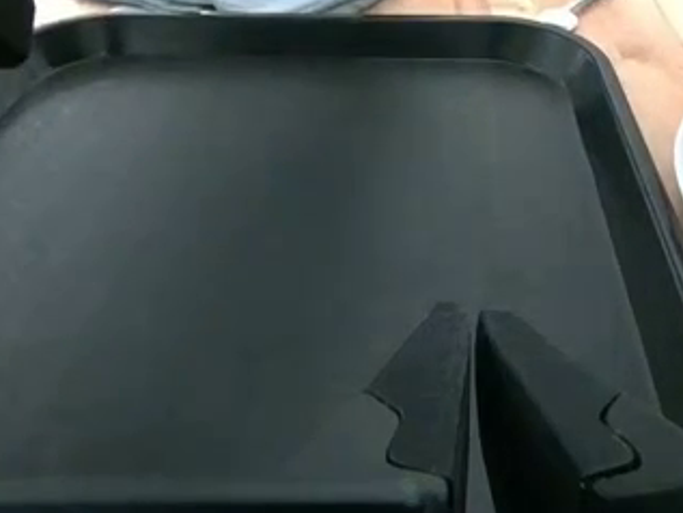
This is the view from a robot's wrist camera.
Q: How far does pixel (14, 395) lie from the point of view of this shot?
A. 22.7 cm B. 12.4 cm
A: A.
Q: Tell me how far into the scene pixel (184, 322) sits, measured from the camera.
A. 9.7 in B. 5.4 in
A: A.
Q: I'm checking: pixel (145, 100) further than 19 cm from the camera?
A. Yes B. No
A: A.
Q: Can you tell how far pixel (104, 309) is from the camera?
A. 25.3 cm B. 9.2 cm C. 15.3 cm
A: A.
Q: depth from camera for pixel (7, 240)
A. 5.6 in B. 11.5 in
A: B.
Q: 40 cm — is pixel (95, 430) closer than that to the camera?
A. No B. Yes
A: B.
